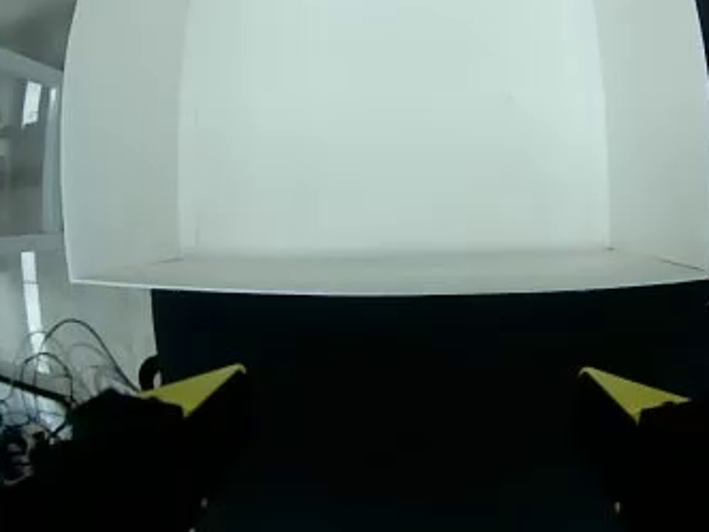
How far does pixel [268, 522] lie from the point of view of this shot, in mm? 405 millimeters
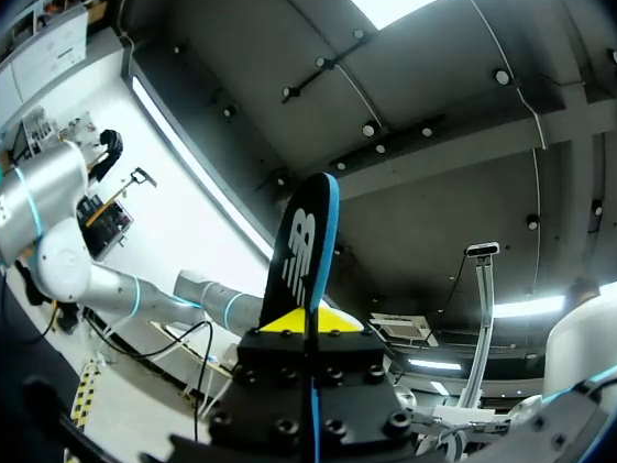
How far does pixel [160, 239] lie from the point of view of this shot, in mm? 2545 millimeters
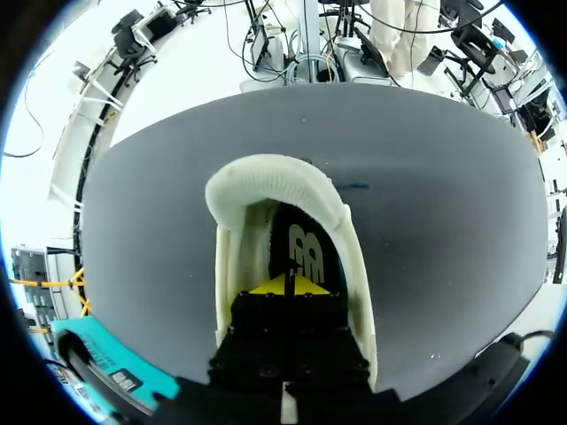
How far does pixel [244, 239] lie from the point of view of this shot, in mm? 101 millimeters
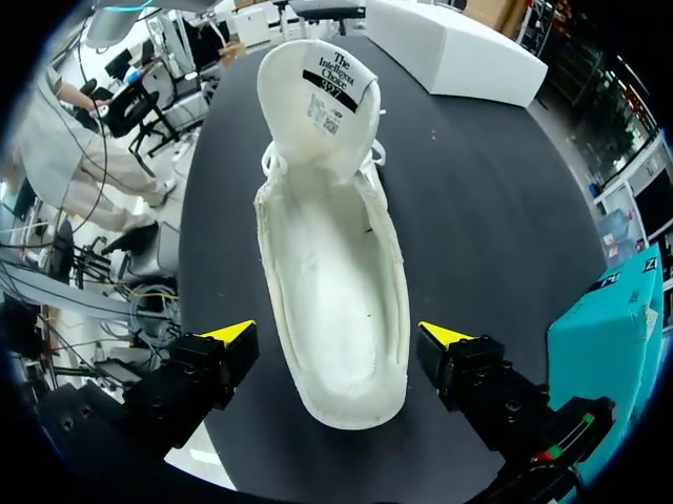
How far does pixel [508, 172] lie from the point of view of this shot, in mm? 238 millimeters
